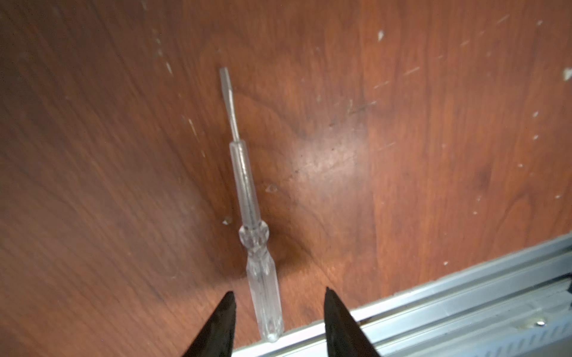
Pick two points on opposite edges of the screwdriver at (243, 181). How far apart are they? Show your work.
True size ≈ 13.7 cm
Edges: (221, 68), (275, 341)
Size in the image = √((275 - 221)² + (341 - 68)²) = 278 px
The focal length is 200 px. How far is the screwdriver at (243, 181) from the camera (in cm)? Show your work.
Distance from the camera = focal length · true size / size in the image = 200 · 13.7 / 278 = 9.9 cm
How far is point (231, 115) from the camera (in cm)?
7.8
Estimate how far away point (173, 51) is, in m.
0.07
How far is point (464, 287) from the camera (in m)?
0.14
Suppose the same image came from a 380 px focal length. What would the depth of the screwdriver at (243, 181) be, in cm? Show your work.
Distance from the camera = focal length · true size / size in the image = 380 · 13.7 / 278 = 18.7 cm
